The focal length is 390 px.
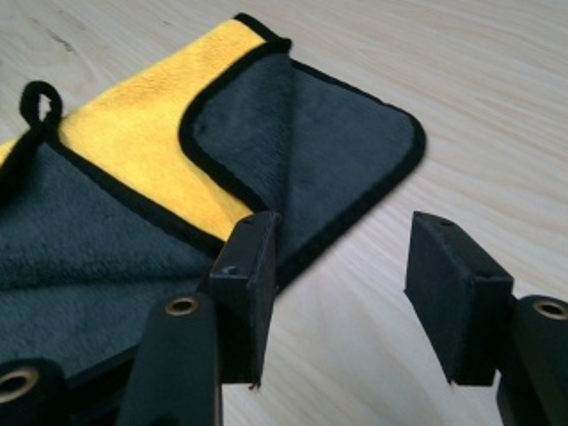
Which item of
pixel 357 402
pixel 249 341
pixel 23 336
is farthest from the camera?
pixel 23 336

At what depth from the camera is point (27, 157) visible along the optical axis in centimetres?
22.6

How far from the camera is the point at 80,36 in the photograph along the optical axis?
1.176ft

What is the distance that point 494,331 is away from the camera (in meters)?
0.07

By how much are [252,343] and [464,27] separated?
0.34 meters

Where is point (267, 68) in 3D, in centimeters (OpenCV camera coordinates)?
(-1.1, -9.6, 25.7)

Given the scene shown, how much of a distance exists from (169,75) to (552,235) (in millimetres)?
253

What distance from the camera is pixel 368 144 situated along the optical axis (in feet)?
0.75

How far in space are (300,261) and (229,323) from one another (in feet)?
0.38

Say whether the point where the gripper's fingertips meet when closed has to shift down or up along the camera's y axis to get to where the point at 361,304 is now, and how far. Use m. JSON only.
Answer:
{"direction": "down", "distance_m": 0.035}

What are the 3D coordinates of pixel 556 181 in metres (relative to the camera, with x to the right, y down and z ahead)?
(0.149, -0.017, 0.202)

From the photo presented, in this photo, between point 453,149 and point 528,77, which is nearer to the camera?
point 453,149

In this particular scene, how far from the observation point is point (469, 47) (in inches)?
11.46

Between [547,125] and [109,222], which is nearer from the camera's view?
[109,222]

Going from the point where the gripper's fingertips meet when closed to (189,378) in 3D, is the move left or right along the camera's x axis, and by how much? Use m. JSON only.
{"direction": "left", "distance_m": 0.028}

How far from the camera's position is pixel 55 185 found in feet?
0.73

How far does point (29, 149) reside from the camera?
0.740 feet

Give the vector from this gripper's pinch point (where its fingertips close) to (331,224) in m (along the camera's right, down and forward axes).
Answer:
(0.009, -0.001, 0.085)

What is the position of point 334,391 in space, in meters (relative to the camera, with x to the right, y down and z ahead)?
(0.020, 0.070, 0.151)

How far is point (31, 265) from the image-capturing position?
0.630ft

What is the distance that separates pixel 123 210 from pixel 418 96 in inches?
7.85

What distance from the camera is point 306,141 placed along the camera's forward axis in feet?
0.77

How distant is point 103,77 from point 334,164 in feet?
0.68

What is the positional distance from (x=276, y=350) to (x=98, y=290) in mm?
89

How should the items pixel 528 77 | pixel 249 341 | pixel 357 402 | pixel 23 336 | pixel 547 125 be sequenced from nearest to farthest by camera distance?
pixel 249 341 → pixel 357 402 → pixel 23 336 → pixel 547 125 → pixel 528 77

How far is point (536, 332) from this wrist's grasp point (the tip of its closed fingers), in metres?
0.06
